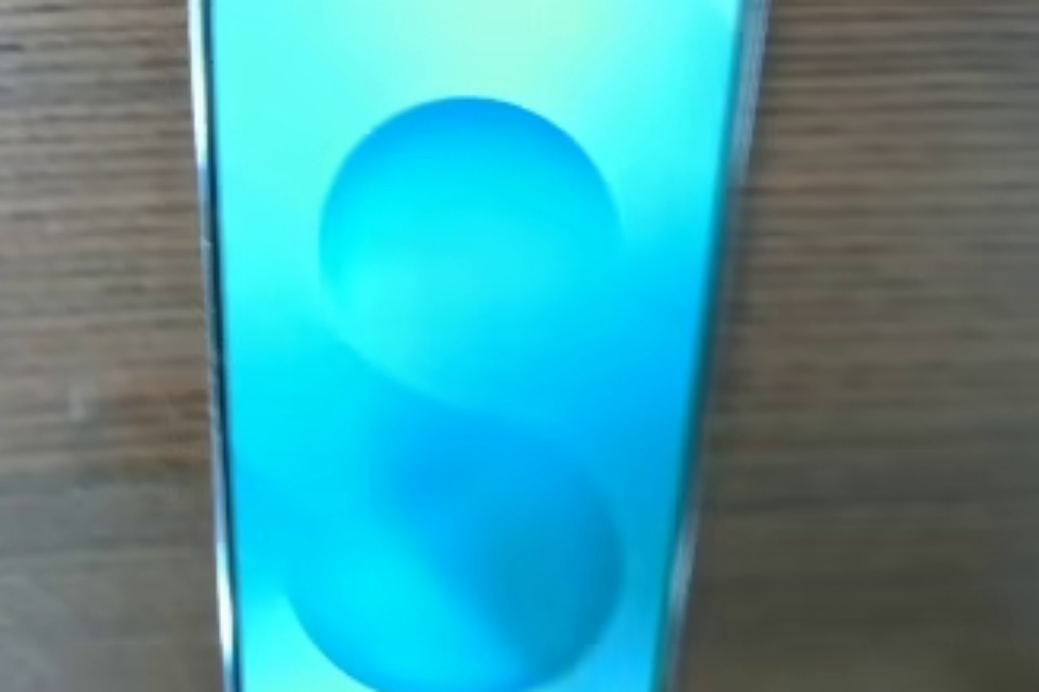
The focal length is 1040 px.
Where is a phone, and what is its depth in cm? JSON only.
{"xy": [479, 39], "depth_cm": 13.5}
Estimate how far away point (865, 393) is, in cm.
16.8
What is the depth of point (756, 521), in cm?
17.5
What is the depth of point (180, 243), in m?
0.146
